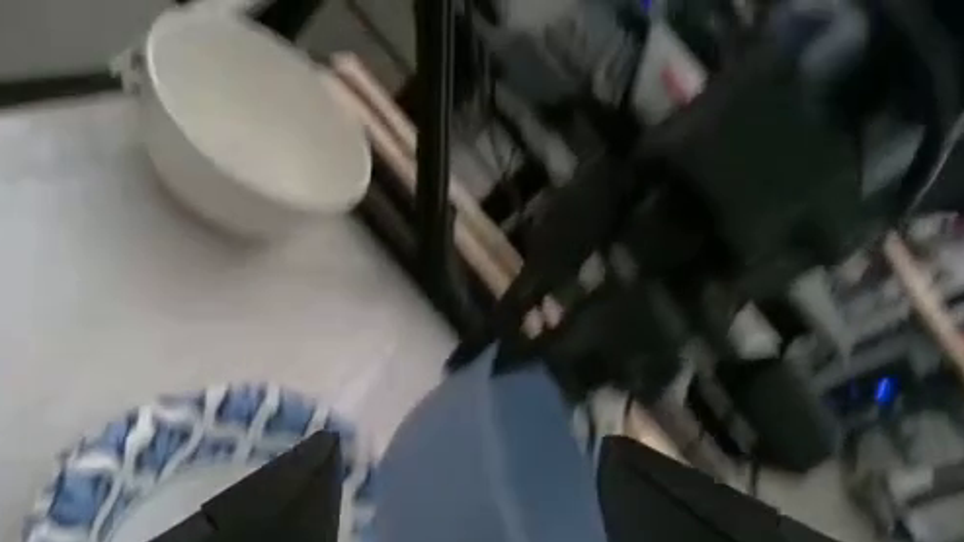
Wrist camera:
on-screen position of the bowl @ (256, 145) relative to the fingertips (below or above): above
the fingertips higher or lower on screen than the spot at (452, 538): higher
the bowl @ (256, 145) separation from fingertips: 419 mm
